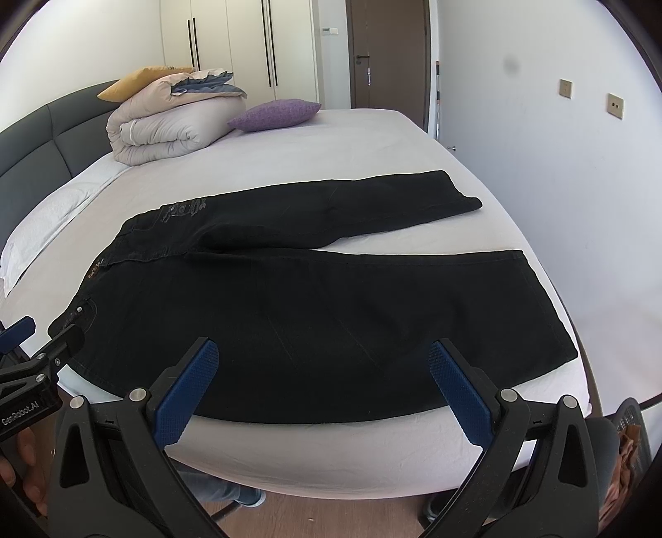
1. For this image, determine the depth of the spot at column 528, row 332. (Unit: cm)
23.1 centimeters
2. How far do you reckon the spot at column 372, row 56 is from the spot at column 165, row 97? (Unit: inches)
89.8 inches
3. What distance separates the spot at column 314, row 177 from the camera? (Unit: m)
0.572 meters
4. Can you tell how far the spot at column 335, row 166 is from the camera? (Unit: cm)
61.3 centimeters
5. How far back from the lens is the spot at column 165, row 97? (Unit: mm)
828 millimeters
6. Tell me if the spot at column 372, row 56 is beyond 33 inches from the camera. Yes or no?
Yes
